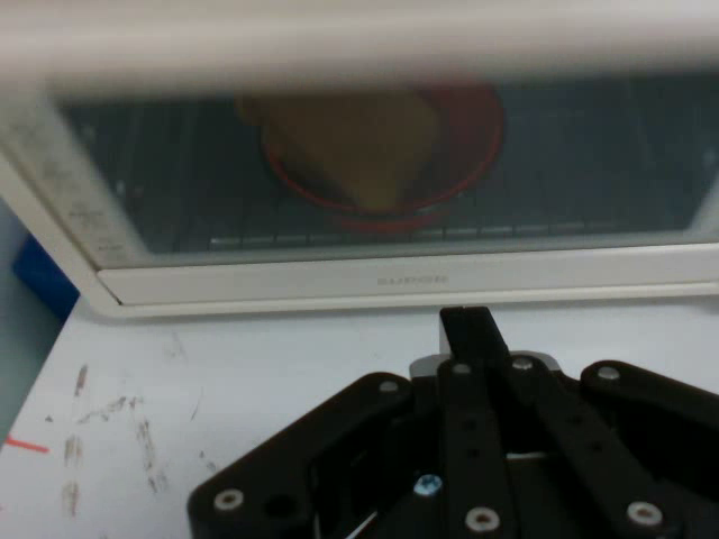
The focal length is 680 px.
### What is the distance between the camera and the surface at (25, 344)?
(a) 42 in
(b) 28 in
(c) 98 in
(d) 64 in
b

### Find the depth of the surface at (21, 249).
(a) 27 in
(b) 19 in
a

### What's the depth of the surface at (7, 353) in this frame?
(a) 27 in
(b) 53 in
a

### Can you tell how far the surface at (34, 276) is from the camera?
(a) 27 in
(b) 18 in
a

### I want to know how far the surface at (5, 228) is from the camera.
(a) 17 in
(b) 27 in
b

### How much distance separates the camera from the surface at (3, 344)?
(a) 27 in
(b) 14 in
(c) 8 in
a

